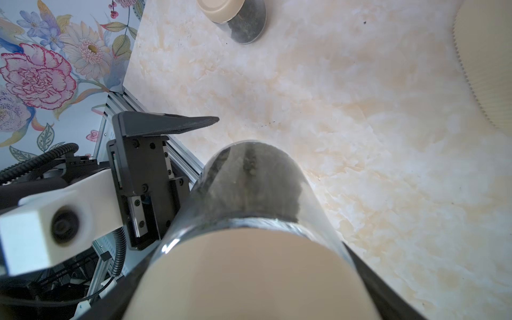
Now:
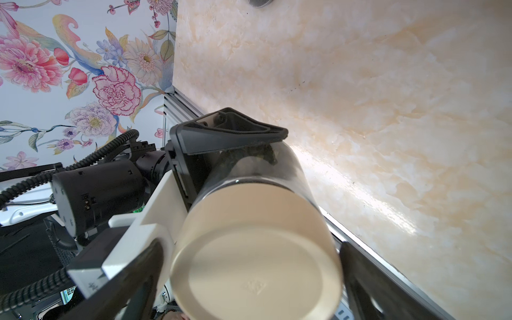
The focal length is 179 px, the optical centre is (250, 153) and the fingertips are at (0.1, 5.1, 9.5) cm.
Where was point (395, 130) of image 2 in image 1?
[342, 177]
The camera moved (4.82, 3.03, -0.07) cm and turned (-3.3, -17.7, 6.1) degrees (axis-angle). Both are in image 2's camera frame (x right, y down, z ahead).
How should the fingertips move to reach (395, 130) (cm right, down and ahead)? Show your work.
In image 1: (342, 177)
Lens distortion: small
With the camera's turn undone = (342, 177) rotated by (3.3, 17.7, -6.1) degrees = (430, 155)
Disparity in x = 430 − 395 = 35 px
Pixels from centre = 430 − 250 = 180 px
Depth = (focal length × move right − pixels from centre × move ahead) / disparity = (179 × 4.82 − 180 × (-0.07)) / 35 = (862.78 − (-12.6)) / 35 = 875.38 / 35 = 25.0 cm
Right of the camera ≈ 20.4 cm
Down from the camera ≈ -3.1 cm
From the fingertips = (right, down, depth) − fingertips = (20.4, -3.1, 25.0) − (0.1, 5.1, 9.5) = (20.3, -8.2, 15.5) cm
Between the fingers? no
